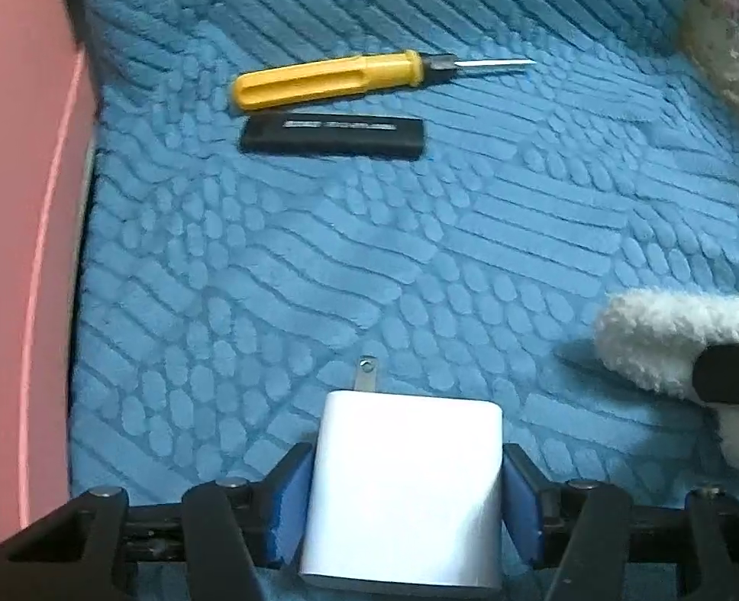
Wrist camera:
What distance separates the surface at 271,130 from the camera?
26.4 cm
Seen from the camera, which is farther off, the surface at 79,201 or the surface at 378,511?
The surface at 79,201
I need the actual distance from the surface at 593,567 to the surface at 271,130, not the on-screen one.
24.0 cm
